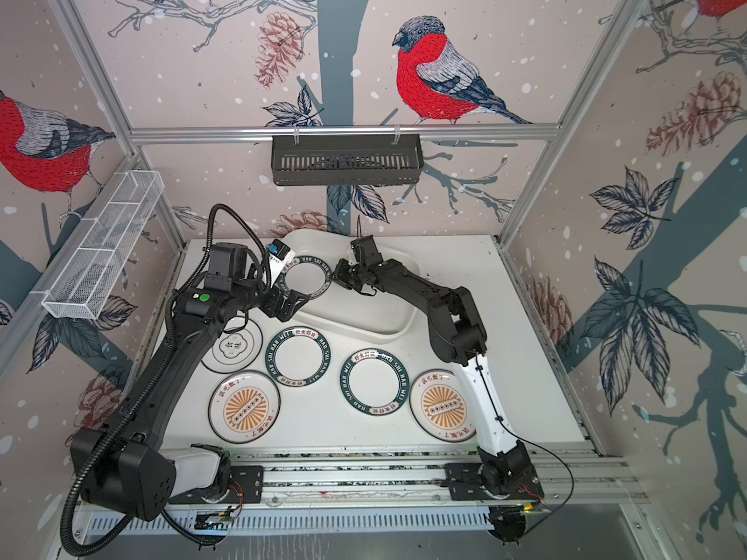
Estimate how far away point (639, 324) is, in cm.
71.5
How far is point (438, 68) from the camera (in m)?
0.854
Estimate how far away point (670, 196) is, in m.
0.638
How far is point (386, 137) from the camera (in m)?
0.943
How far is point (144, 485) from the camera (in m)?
0.396
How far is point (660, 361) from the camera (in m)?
0.672
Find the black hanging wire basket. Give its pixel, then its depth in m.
(334, 158), 1.082 m
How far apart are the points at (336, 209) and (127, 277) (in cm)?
68.3
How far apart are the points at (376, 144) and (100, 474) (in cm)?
90.8
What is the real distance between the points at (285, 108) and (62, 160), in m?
0.542
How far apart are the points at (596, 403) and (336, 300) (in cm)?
71.4
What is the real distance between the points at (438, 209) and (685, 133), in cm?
62.9
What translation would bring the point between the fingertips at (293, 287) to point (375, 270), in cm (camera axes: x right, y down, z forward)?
19.6, -3.9, 6.4
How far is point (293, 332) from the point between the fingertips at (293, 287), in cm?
25.3
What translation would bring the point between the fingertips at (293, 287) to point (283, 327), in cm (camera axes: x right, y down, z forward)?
-5.1, 13.0, 23.0
